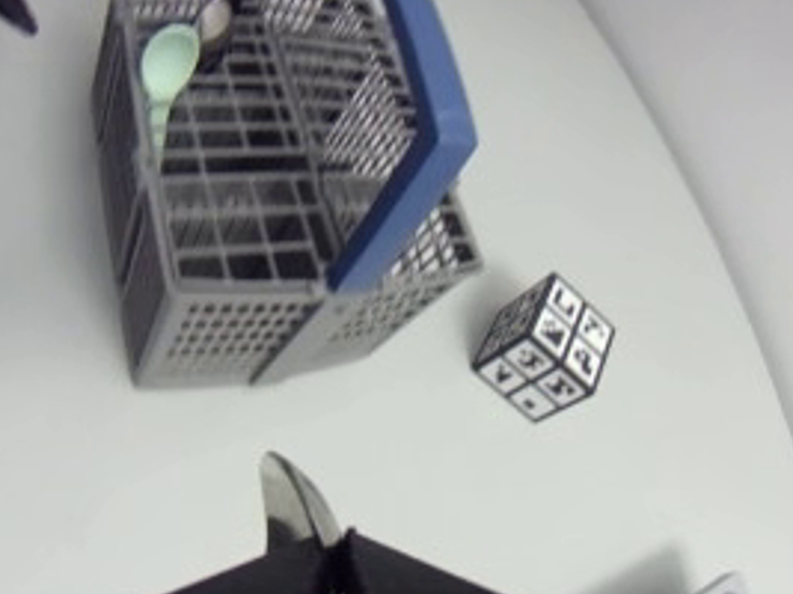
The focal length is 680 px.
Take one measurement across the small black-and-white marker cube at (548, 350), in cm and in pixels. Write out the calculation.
Actual size ~ 8.4 cm
Edge pixels: (505, 398), (591, 303)
Size in pixels = sqrt((591 - 505)**2 + (398 - 303)**2) = 128 px
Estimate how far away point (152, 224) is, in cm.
25.8
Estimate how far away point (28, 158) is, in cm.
35.9
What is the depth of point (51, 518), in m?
0.301
